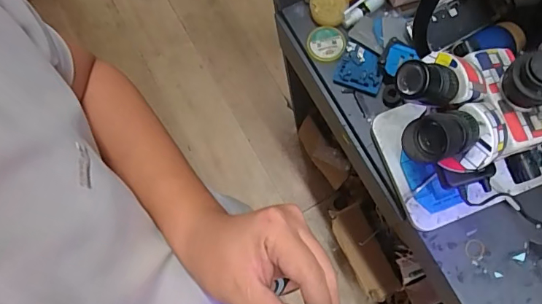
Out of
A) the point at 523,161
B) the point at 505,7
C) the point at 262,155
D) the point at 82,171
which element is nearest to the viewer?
the point at 82,171

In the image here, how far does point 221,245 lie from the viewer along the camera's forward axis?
1.107ft

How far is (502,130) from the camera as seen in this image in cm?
39.1

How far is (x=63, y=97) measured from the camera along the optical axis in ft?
1.036

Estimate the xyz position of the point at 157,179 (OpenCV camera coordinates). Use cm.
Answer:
(-9.7, 2.4, 40.2)

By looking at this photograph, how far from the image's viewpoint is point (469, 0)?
67.0 cm

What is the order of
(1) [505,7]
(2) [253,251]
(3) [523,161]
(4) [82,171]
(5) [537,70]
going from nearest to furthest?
1. (4) [82,171]
2. (2) [253,251]
3. (5) [537,70]
4. (3) [523,161]
5. (1) [505,7]

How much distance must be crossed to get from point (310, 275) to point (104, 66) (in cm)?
31.1

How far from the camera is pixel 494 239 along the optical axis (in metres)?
0.644

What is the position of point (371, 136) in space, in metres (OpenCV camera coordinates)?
(0.165, -0.025, 0.699)

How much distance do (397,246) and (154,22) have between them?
1212 mm

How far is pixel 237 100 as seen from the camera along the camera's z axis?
1.581 m

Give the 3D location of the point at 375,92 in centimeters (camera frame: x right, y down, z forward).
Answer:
(17.8, -10.0, 72.3)

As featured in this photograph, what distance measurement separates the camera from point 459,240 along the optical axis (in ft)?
2.135

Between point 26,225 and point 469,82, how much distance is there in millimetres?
356

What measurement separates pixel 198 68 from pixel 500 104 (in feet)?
4.435

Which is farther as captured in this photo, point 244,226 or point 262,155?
point 262,155

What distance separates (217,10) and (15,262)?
1.599 metres

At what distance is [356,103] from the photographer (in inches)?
28.80

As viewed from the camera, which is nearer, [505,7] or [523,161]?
[523,161]

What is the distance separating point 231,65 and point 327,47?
0.897 metres

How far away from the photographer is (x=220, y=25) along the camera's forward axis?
1679 millimetres

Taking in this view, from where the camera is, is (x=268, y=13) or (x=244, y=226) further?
(x=268, y=13)
